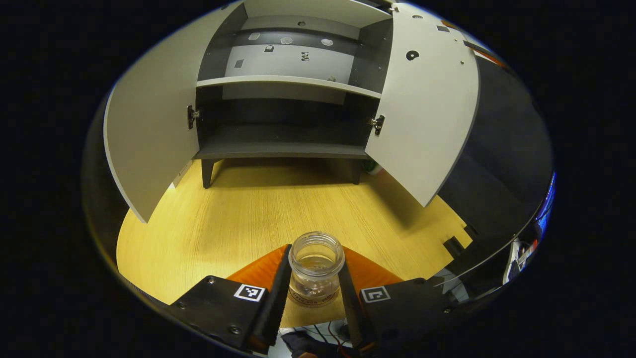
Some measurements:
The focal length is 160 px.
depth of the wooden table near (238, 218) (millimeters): 299
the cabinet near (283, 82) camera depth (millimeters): 260
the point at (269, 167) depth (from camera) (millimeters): 466
